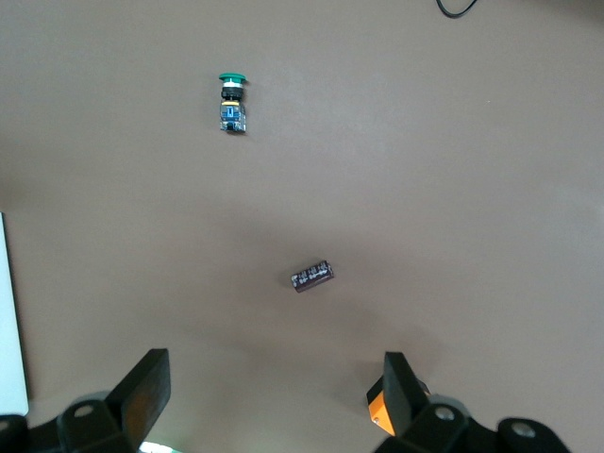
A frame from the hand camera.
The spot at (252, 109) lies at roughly 0.544 m from the camera.
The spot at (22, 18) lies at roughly 0.533 m from the camera.
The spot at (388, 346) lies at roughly 0.600 m from the camera.
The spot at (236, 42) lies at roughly 0.530 m from the camera.
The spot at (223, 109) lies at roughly 0.512 m from the camera.
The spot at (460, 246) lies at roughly 0.567 m from the camera.
